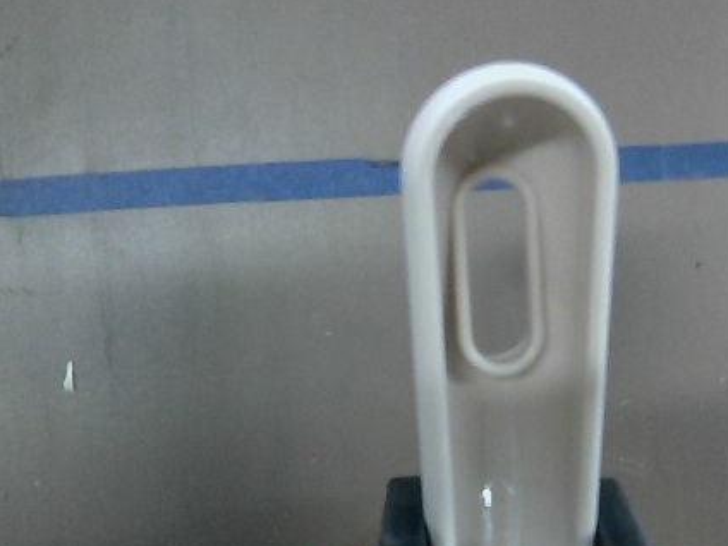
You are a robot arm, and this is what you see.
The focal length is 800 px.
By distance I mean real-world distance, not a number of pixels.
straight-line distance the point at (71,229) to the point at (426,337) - 0.128 m.
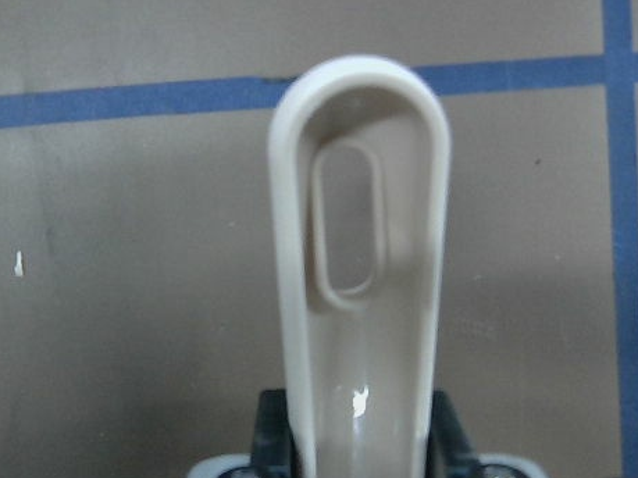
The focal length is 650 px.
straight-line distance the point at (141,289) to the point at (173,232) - 0.021 m.
